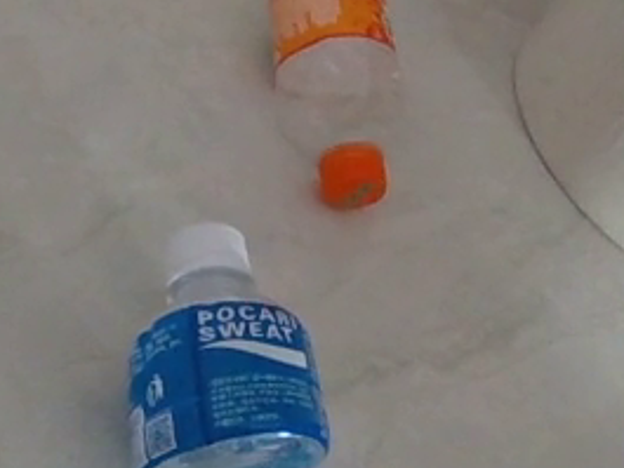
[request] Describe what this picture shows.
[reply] Two plastic bottles, one with a blue Pocari Sweat label and a white cap and the other with an orange label and an orange cap, lie on a pale, faintly marbled surface.
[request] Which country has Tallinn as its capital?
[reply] Estonia
[request] How much distance lies between the blue-label bottle @ <229, 396> and the orange-label bottle @ <330, 24>, point to point? A rough figure will do. Tell me briefly.
[reply] ~21cm
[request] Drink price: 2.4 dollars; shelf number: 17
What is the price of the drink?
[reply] The drink costs 2.4 dollars.
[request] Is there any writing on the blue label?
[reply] Yes, there is.
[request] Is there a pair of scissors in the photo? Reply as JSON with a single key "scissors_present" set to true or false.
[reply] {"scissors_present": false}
